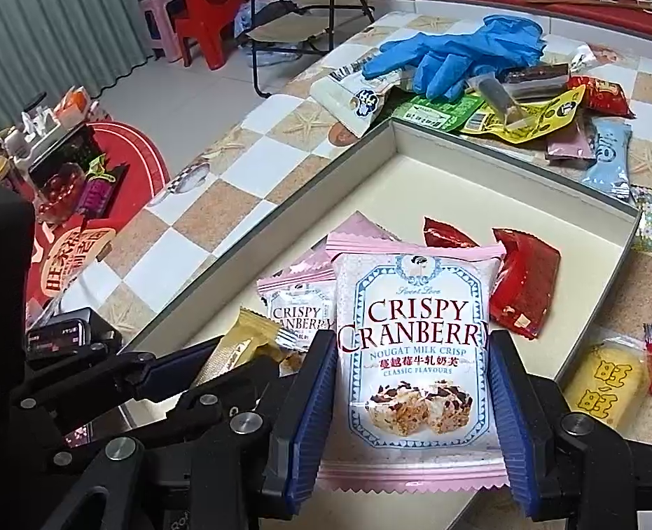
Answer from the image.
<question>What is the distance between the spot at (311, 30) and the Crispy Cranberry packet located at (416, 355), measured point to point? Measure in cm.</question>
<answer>152.5</answer>
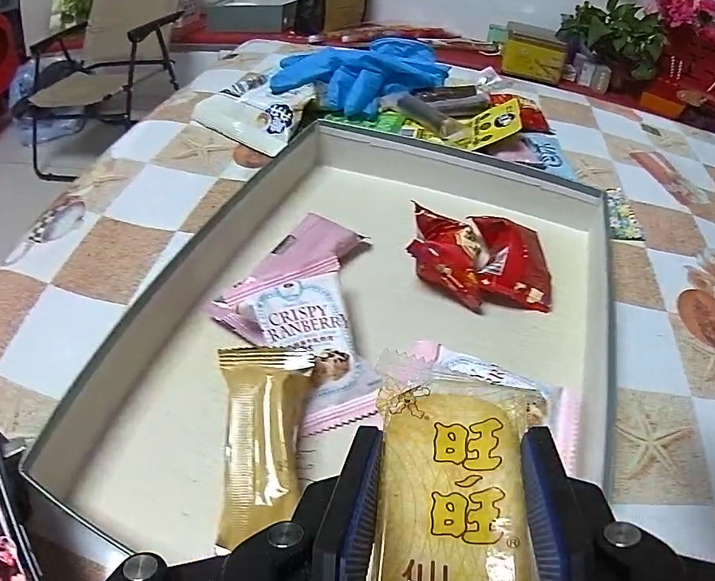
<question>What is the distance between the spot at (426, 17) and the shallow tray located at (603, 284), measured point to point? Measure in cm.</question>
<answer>154.0</answer>
